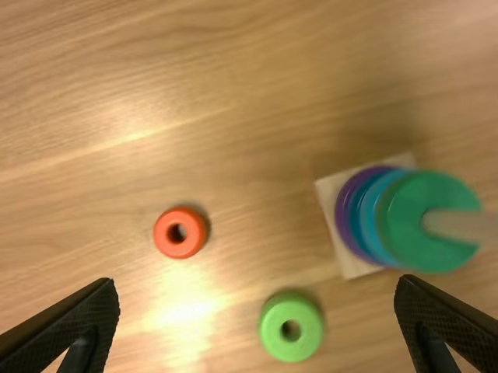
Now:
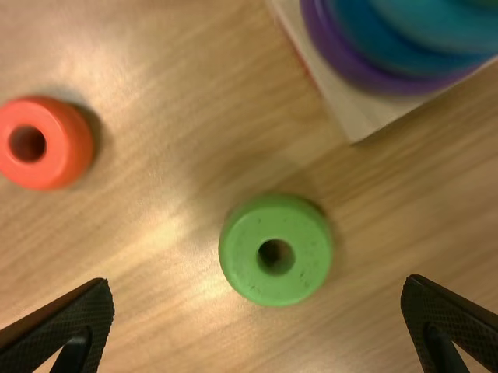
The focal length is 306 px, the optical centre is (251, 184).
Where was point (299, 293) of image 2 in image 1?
[298, 356]
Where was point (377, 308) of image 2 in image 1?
out of view
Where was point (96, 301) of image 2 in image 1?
on the gripper
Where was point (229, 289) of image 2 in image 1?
[255, 344]
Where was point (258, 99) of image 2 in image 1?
[299, 239]
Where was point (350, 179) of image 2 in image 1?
[340, 296]
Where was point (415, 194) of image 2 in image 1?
[375, 314]
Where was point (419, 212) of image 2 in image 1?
[376, 325]
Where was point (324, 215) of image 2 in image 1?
[322, 313]
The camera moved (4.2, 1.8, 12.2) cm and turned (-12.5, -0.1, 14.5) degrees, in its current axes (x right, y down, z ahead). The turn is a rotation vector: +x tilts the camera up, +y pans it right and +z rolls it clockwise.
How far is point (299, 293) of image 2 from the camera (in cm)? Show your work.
In image 1: (298, 356)
Lens distortion: small
Corrected for the turn = (298, 356) rotated by (12.5, 0.1, -14.5) degrees = (325, 262)
Disparity in y = 262 - 293 = -31 px
Pixels from centre = 262 - 184 = 78 px
Depth = (focal length * move down - pixels from centre * move ahead) / disparity = (306 * 1.8 - 78 * 12.2) / (-31) = (550.8 - 951.6) / (-31) = -400.8 / (-31) = 12.9 cm
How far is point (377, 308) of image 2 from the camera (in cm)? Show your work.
In image 1: out of view, so can't triangulate
Depth by eye: about 15.9 cm
